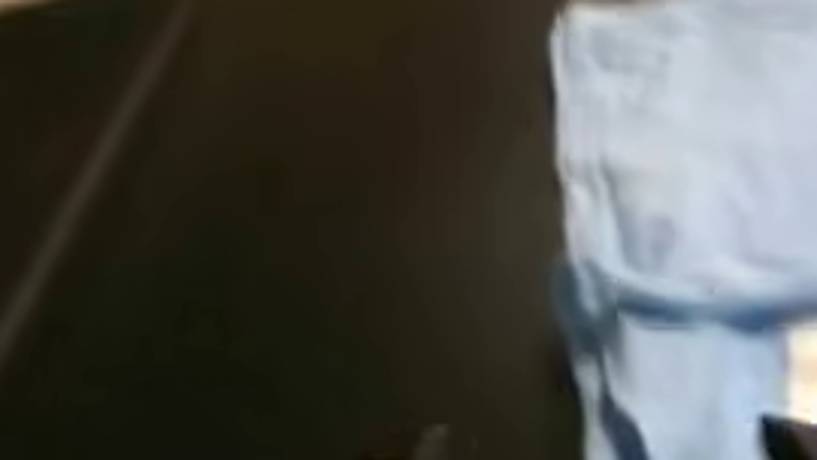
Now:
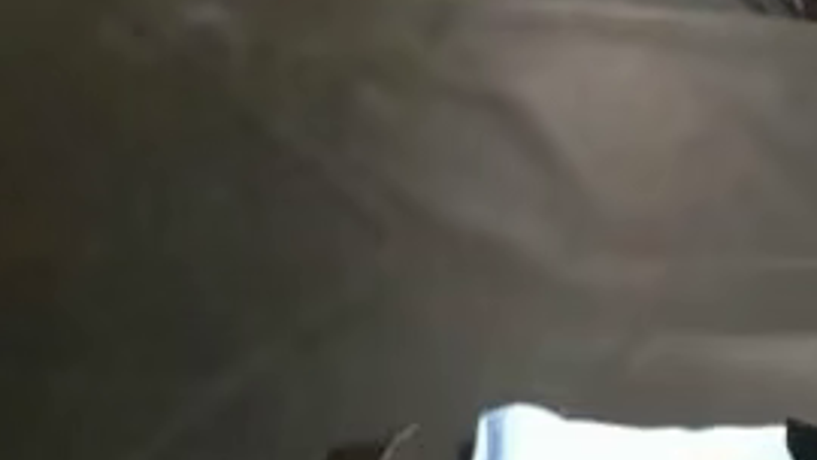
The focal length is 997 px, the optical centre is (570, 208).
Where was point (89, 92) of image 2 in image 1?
out of view
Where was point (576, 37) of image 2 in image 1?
out of view
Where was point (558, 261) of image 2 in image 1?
out of view
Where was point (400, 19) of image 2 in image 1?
out of view
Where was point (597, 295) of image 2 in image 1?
out of view
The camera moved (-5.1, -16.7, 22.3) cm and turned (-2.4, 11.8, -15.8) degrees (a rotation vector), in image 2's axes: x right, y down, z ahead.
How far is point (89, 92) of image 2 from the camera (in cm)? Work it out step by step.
Same point in image 1: out of view, so can't triangulate
Depth: about 32.5 cm
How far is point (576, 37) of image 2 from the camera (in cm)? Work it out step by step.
Same point in image 1: out of view, so can't triangulate
Depth: about 39.7 cm
